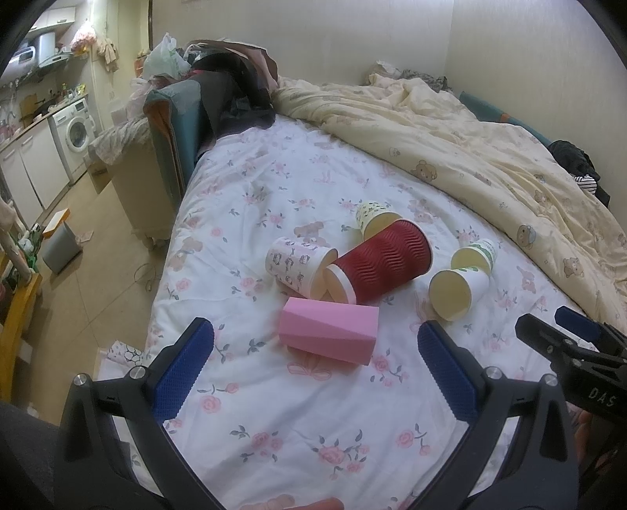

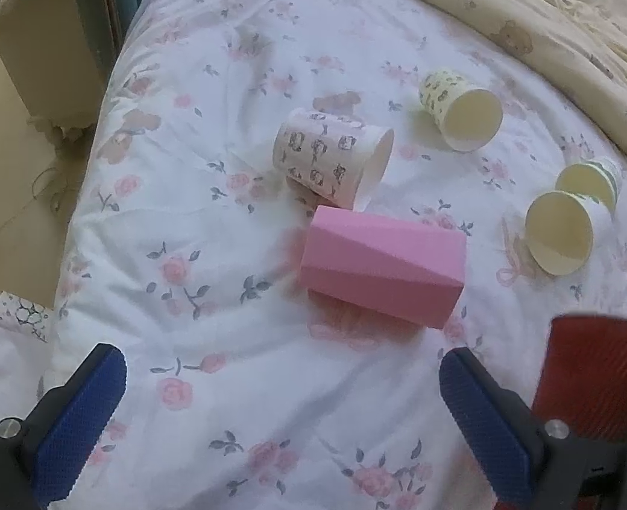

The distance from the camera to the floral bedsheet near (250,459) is 17.9 centimeters.
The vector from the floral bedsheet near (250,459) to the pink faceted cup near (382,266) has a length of 13.0 centimeters.
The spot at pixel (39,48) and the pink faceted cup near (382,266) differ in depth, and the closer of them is the pink faceted cup near (382,266).
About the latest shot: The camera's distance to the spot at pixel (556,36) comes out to 39.5 centimeters.
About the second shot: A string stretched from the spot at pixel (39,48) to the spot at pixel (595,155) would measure 99.8 centimeters.
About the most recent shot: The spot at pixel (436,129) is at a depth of 34.6 centimeters.
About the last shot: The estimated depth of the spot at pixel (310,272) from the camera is 22.0 centimeters.
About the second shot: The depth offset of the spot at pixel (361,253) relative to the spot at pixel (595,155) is -15.0 centimeters.
